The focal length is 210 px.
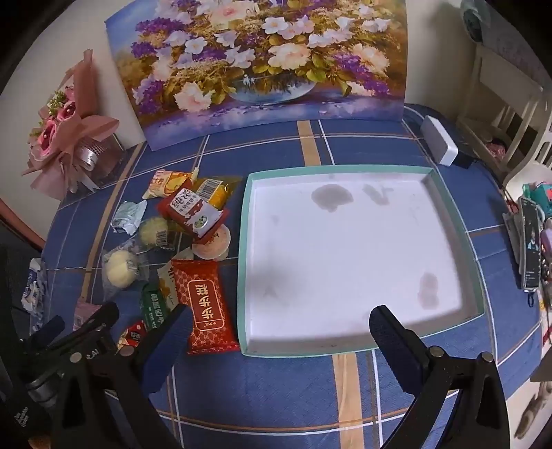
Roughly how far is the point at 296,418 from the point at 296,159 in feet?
1.197

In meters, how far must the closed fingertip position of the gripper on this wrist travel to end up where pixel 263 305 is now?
0.109

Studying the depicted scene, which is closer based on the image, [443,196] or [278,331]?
[278,331]

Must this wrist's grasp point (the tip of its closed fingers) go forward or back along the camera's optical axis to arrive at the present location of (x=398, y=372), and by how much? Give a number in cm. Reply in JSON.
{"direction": "back", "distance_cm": 6.3}

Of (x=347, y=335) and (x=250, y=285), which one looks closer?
(x=347, y=335)

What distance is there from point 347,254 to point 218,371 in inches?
8.07

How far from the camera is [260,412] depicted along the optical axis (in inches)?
6.93

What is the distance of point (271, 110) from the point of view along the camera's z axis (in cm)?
36.6

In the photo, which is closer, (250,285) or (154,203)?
(250,285)

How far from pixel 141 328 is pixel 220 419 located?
0.487 ft

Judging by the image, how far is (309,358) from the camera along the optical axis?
0.201 m

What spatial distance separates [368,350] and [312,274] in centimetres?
11.1

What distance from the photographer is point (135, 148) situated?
0.454m

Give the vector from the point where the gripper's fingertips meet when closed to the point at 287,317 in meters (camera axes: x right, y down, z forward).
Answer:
(0.007, 0.045, 0.093)

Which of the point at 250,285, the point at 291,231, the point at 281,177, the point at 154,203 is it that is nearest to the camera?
the point at 250,285

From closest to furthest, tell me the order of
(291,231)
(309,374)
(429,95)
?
(309,374) < (291,231) < (429,95)

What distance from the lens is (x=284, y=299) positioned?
0.232 meters

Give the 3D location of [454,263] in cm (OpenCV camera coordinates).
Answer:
(24.0, 2.8, 21.6)

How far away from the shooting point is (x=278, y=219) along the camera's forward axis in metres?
0.278

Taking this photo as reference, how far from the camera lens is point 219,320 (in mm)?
214

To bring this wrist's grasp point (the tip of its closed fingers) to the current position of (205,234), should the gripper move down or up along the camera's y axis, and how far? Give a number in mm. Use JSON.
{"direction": "up", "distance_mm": 46}

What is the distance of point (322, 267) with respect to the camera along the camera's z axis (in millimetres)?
242

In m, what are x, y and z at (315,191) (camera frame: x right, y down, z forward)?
(0.051, -0.073, 0.291)

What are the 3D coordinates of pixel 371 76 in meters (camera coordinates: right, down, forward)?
(0.180, -0.326, 0.291)

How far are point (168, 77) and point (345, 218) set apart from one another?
0.429 m

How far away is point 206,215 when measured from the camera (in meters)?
0.224

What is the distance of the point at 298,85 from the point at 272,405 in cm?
49.9
